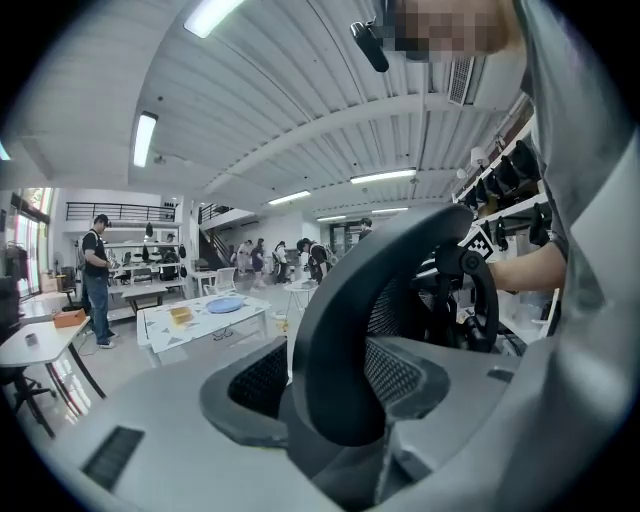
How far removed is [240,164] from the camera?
7.706ft

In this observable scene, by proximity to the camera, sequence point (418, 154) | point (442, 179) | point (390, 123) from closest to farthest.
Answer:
point (390, 123) → point (418, 154) → point (442, 179)

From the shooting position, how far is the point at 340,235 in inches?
208.53

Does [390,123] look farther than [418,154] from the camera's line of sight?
No

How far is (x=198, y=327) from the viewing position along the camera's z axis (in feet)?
1.997

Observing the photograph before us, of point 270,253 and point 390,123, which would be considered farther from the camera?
point 270,253

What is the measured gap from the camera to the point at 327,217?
207.42 inches

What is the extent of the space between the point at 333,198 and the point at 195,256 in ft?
17.373

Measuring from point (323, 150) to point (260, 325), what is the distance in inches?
107.12

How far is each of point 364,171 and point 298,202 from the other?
2.398m

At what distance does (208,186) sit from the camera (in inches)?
119.09

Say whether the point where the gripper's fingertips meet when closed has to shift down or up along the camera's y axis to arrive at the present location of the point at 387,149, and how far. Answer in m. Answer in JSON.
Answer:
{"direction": "up", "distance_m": 1.933}

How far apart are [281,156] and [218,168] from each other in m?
1.355

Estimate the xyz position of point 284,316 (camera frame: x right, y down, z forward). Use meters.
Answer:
(-0.653, 1.063, 2.552)

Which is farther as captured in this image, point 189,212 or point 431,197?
point 431,197

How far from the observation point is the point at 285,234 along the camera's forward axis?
16.855ft

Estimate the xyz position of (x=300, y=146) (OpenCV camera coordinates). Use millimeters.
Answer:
(-339, -1835, 2152)

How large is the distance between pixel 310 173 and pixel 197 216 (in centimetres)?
559.9

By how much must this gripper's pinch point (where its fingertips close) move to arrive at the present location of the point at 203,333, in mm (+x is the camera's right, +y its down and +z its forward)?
(-573, 314, 460)

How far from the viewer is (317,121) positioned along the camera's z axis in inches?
61.37

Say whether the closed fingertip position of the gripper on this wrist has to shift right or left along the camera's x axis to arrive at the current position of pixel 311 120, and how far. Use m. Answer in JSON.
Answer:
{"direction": "left", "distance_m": 0.133}

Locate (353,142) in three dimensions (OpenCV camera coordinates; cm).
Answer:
(52.7, -186.7, 207.1)

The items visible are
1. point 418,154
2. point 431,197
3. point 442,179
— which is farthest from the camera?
point 431,197

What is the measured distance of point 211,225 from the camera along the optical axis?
5465 millimetres

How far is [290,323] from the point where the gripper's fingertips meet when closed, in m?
2.581

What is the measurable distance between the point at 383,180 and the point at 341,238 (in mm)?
2462

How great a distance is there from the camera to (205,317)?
2.383ft
